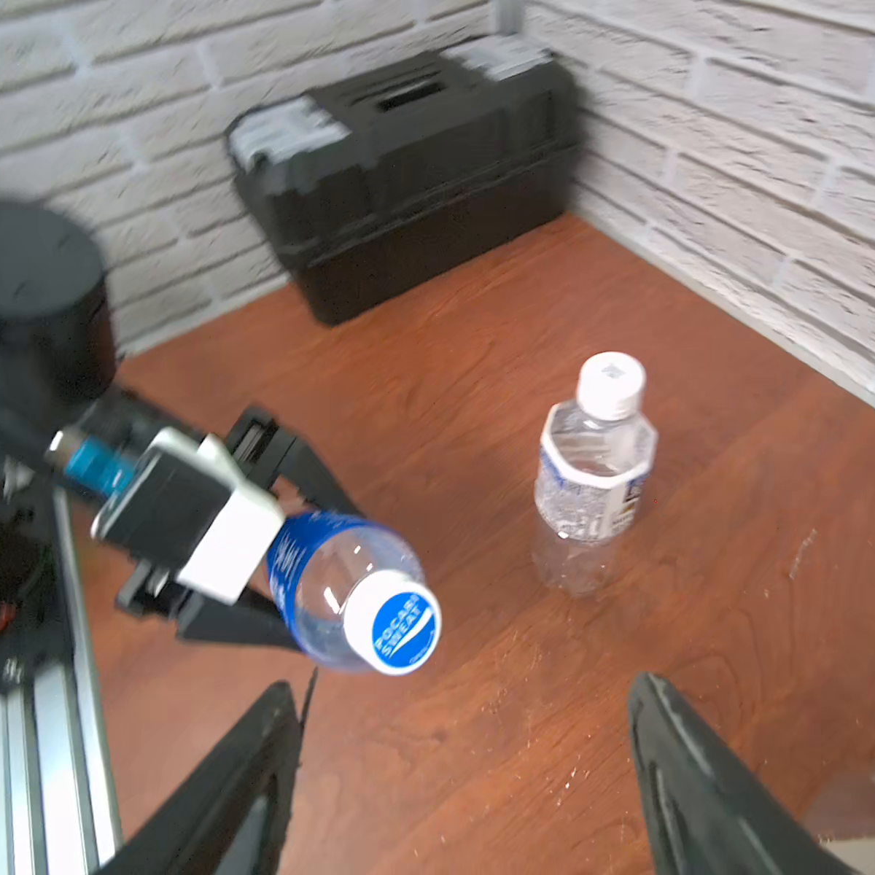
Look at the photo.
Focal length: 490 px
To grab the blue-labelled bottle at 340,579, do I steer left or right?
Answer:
Aligning the TCP with the blue-labelled bottle at 340,579 requires a shift to the left.
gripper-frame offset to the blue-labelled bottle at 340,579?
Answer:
The TCP reaches the blue-labelled bottle at 340,579 after a tool-frame translation of 0.046 m left, 0.032 m down and 0.068 m forward.
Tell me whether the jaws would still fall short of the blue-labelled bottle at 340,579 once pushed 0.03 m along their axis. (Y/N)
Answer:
Y
